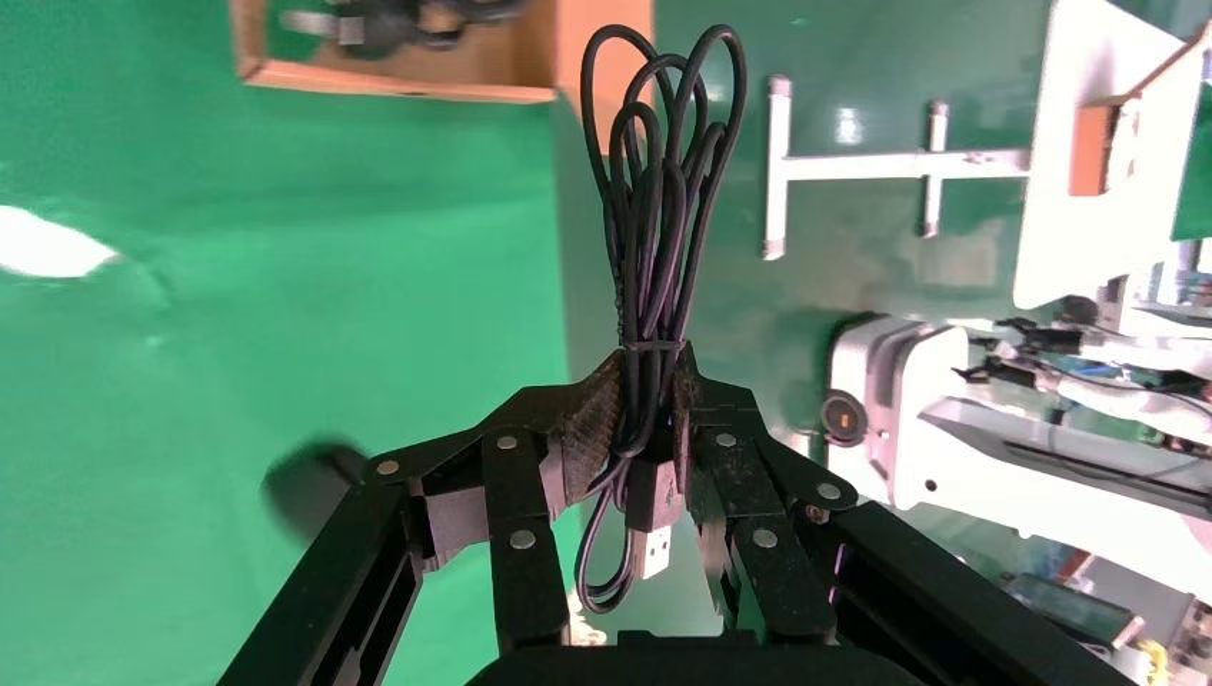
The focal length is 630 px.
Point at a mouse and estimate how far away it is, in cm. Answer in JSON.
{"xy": [306, 486], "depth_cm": 38.1}
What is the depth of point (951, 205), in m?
0.78
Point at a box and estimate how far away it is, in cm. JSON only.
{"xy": [428, 77], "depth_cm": 37.5}
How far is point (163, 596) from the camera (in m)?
0.35
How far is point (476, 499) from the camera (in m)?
0.11
